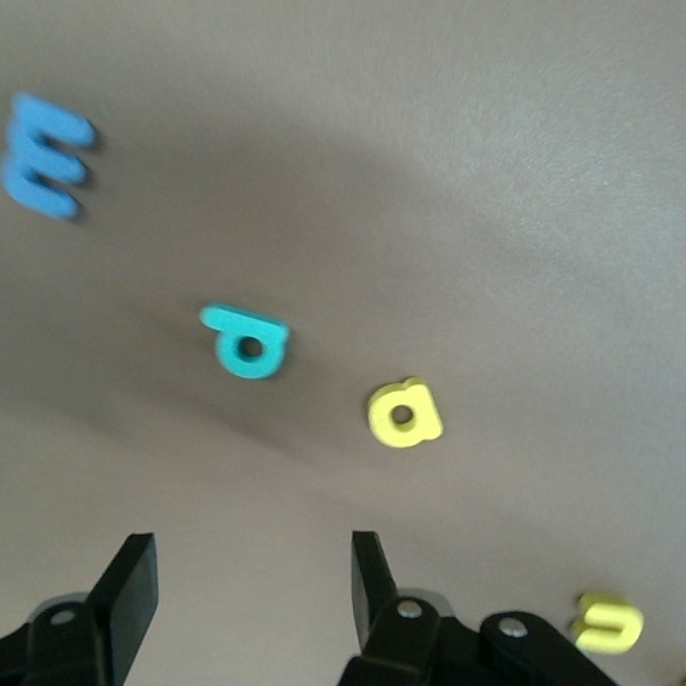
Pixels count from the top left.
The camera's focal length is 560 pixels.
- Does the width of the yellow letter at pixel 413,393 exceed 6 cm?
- nope
